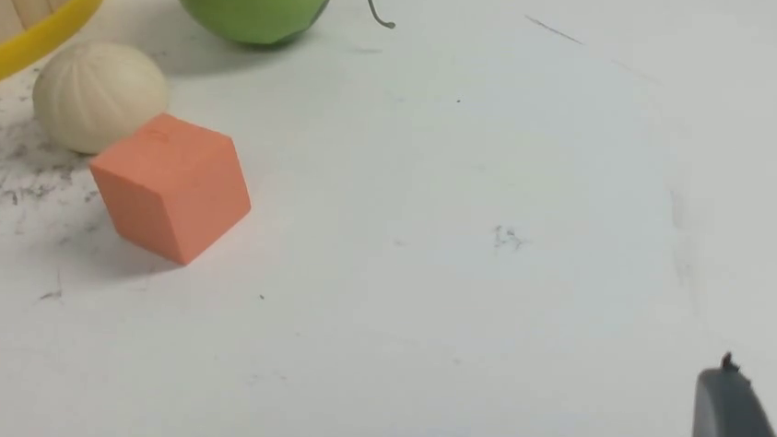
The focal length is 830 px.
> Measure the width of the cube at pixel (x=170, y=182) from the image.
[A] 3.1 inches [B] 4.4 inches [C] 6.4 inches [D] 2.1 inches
D
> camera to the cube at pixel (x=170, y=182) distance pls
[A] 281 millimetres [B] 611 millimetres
A
